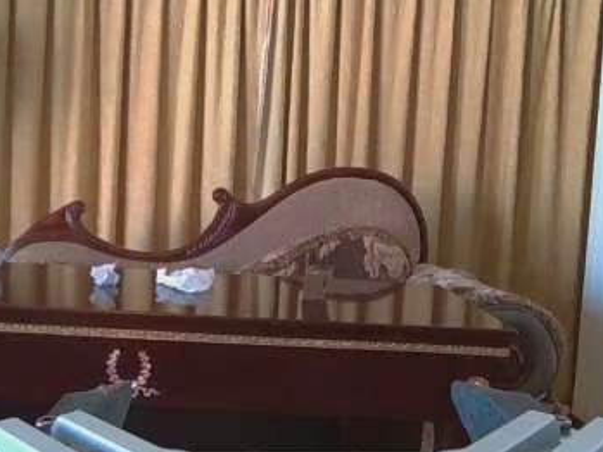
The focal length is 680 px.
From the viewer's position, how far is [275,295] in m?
1.203

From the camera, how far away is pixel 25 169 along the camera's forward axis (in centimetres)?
307.3

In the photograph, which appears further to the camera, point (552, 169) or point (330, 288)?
point (552, 169)

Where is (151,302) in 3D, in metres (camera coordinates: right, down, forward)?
(-0.244, 0.125, 1.089)

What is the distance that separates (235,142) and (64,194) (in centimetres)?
82.9

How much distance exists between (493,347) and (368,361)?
19.2 cm

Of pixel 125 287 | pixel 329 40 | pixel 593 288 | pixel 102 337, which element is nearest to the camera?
pixel 102 337

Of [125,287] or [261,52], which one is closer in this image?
[125,287]

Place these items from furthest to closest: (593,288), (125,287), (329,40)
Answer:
(329,40) > (593,288) > (125,287)

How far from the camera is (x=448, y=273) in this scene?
2.365 m

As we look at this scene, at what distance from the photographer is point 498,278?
3257 millimetres

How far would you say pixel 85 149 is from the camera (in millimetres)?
3093

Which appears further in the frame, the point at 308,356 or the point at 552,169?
the point at 552,169

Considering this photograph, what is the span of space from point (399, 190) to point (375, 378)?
66.84 inches

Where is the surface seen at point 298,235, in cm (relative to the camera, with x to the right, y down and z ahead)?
(-1.4, 3.5, 257.2)

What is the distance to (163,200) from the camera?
314.2 centimetres

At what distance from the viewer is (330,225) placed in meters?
2.574

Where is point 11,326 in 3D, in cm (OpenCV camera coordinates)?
(-44.2, 15.4, 100.4)

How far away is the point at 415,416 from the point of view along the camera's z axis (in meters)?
1.057

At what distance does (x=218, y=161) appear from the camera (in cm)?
311.2

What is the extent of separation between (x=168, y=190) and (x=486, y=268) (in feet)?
5.103

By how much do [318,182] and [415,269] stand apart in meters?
0.512

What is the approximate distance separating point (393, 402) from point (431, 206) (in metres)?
2.277
